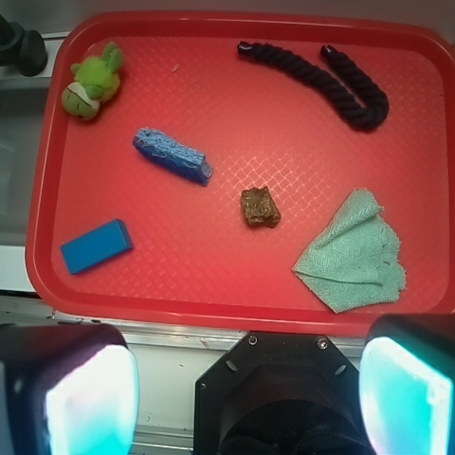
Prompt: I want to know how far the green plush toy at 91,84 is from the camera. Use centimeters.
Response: I'd say 32.3 centimeters.

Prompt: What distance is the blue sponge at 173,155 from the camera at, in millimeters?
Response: It's roughly 313 millimeters from the lens.

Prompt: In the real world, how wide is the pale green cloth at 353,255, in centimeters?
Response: 10.0 centimeters

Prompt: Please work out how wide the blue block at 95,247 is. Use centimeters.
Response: Looks like 3.5 centimeters.

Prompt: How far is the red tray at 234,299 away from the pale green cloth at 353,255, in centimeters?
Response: roughly 12.7 centimeters

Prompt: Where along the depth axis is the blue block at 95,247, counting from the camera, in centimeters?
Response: I'd estimate 31.7 centimeters.

